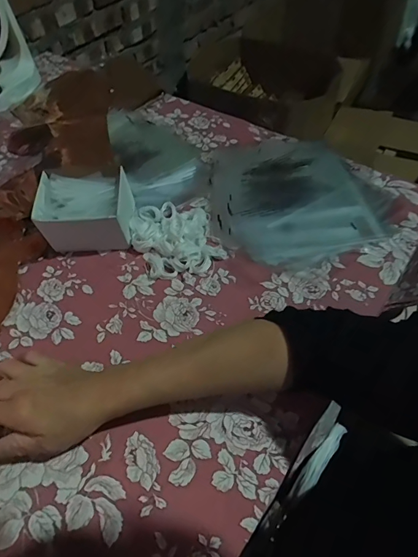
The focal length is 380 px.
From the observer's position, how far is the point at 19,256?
557 millimetres

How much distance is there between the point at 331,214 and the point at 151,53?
3.693 ft

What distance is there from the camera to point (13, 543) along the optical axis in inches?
13.87

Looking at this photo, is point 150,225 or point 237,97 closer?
point 150,225

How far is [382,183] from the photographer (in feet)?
1.93

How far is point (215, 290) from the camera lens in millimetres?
509

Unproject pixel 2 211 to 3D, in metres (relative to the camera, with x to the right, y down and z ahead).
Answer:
(-0.344, -0.111, 0.632)

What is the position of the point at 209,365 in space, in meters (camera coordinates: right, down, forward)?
(0.001, 0.082, 0.359)

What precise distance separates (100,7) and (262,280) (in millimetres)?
1073

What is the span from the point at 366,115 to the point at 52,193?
1.16 metres

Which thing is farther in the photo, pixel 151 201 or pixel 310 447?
pixel 151 201

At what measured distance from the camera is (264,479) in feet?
1.22

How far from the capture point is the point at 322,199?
57.3 centimetres

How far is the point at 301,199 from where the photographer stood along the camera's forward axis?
1.922ft

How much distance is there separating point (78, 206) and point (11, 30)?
548mm

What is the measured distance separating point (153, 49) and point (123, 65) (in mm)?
614

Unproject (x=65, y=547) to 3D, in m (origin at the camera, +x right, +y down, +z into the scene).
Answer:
(-0.131, 0.246, 0.347)

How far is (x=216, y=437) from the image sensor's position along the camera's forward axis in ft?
1.30

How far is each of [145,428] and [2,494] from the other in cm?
15.0

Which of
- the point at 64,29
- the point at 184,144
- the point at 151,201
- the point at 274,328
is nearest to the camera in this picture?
the point at 274,328

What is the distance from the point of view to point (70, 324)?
0.49m

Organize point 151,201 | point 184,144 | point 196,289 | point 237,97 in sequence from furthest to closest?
point 237,97 > point 184,144 > point 151,201 > point 196,289

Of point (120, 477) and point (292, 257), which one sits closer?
point (120, 477)
